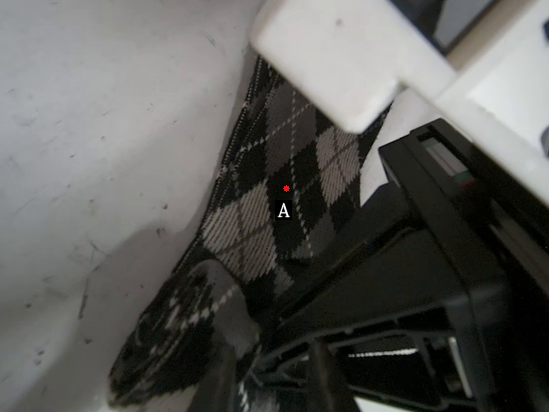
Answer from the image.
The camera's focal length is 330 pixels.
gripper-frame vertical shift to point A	Up 1.2 centimetres
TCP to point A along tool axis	7.1 centimetres
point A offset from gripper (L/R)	Right 0.9 centimetres
